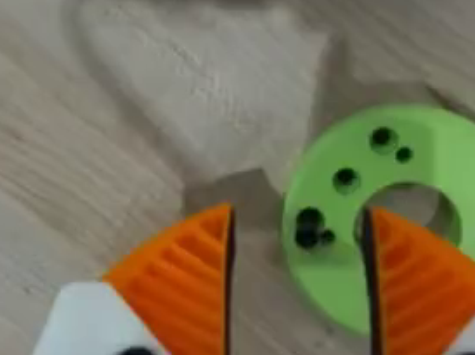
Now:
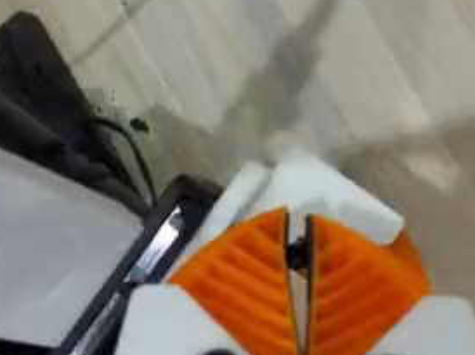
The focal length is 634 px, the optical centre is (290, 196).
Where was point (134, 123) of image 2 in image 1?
out of view
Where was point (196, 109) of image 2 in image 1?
out of view
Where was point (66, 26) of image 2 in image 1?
out of view
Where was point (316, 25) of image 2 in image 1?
out of view
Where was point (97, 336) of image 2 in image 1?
out of view
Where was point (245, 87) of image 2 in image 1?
out of view
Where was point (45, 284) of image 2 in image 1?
out of view
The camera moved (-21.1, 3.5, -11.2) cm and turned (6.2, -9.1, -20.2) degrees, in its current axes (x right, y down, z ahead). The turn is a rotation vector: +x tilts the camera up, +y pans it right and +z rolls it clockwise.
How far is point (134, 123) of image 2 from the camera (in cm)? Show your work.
Match in image 1: out of view, so can't triangulate
Depth ~ 44.4 cm
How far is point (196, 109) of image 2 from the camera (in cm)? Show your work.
Match in image 1: out of view, so can't triangulate
Depth ~ 43.0 cm
